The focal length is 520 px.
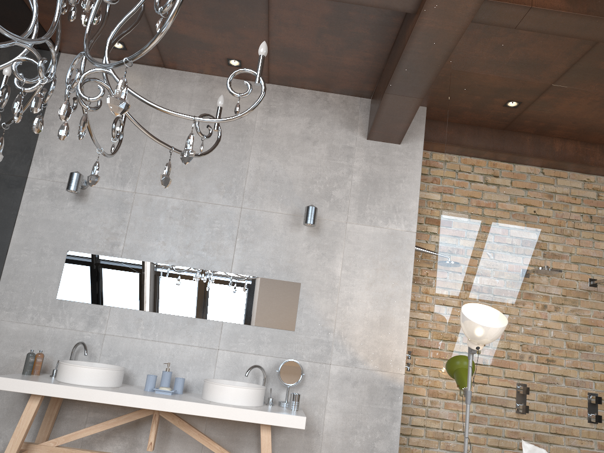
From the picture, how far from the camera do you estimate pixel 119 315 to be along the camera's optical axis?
13.1 ft

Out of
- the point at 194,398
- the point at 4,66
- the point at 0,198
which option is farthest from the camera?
the point at 0,198

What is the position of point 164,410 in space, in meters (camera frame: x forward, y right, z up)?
(3.34, -0.87, -1.17)

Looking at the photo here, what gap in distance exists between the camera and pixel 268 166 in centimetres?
435

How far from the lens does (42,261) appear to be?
406 centimetres

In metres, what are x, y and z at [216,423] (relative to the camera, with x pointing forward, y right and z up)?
(3.87, -0.63, -1.46)

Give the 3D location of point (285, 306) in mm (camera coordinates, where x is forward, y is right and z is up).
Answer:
(4088, -127, -625)

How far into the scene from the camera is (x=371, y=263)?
4210 mm

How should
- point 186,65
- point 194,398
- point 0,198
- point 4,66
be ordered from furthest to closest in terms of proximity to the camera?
point 186,65 → point 0,198 → point 194,398 → point 4,66

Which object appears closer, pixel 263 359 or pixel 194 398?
pixel 194 398

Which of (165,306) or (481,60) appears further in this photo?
(165,306)

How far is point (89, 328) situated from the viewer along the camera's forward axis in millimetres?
3967

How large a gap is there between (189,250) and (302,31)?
186 centimetres

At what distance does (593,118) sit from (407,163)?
4.65 feet

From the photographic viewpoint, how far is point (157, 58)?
171 inches

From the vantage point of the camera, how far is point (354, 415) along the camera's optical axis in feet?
12.9

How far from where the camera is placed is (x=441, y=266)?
3591 millimetres

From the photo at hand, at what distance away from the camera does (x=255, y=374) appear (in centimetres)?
397

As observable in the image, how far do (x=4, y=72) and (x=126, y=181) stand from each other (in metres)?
1.80

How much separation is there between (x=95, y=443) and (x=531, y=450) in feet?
9.68

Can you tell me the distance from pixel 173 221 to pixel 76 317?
102cm

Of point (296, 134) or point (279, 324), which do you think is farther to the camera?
point (296, 134)

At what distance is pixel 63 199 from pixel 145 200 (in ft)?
2.13
